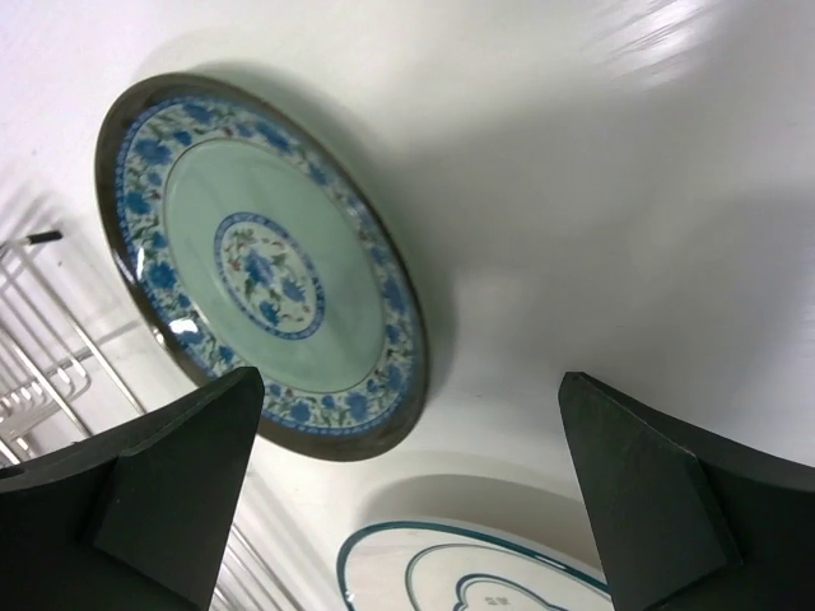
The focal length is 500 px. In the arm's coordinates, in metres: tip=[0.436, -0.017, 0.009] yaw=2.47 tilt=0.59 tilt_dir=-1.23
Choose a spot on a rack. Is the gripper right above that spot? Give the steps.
Rack: at (46, 349)
Going straight down, the gripper lands at: (430, 358)
Error right in the image ≈ -0.305 m
Error up in the image ≈ -0.108 m
Image right, in the arm's axes = (cos(yaw), sin(yaw)) = (cos(2.47), sin(2.47)) = (-0.783, 0.622)
Image up, in the arm's axes = (-sin(yaw), cos(yaw)) = (-0.622, -0.783)
Move = error right · image right + error up · image up = -0.305 · (-0.783, 0.622) + (-0.108) · (-0.622, -0.783) = (0.306, -0.105) m
Goal = tip + move = (0.436, -0.017) + (0.306, -0.105) = (0.742, -0.122) m
Distance to move = √(0.306² + (-0.105)²) = 0.324 m
Lined up (within 0.02 m)? 0.324 ≥ 0.02, so no
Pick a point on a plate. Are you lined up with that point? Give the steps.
Plate: at (256, 257)
Going straight down, the gripper lands at: (430, 358)
Error right in the image ≈ -0.072 m
Error up in the image ≈ 0.018 m
Image right, in the arm's axes = (cos(yaw), sin(yaw)) = (cos(2.47), sin(2.47)) = (-0.783, 0.622)
Image up, in the arm's axes = (-sin(yaw), cos(yaw)) = (-0.622, -0.783)
Move = error right · image right + error up · image up = -0.072 · (-0.783, 0.622) + 0.018 · (-0.622, -0.783) = (0.045, -0.059) m
Goal = tip + move = (0.436, -0.017) + (0.045, -0.059) = (0.481, -0.076) m
Distance to move = √(0.045² + (-0.059)²) = 0.074 m
Lined up (within 0.02 m)? 0.074 ≥ 0.02, so no
